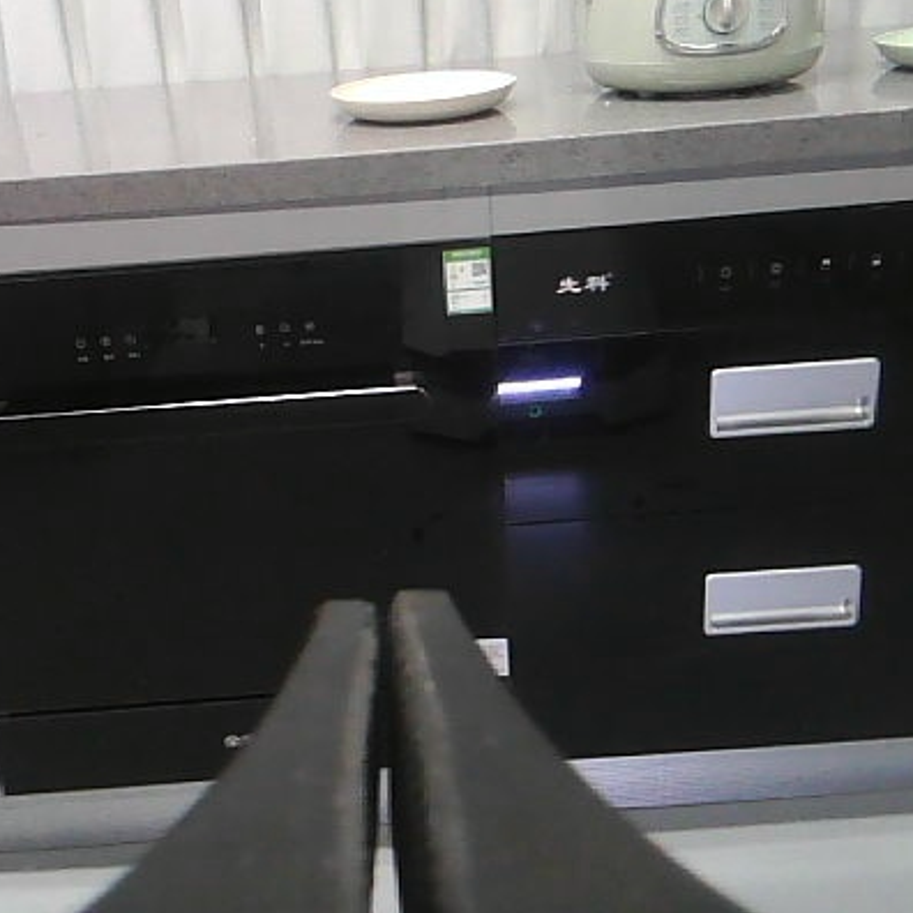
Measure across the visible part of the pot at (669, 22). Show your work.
Actual span ≈ 23.3 cm
Opposite edges: (584, 30), (823, 10)
Span in the image = √((823 - 584)² + (30 - 10)²) = 240 px
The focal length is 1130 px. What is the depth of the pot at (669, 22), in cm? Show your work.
Distance from the camera = focal length × actual span / span in the image = 1130 × 23.3 / 240 = 109.7 cm
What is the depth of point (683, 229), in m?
1.065
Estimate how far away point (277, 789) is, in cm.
7.8
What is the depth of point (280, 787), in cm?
7.8
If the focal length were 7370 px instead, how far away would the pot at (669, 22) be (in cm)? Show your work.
Distance from the camera = focal length × actual span / span in the image = 7370 × 23.3 / 240 = 715.5 cm
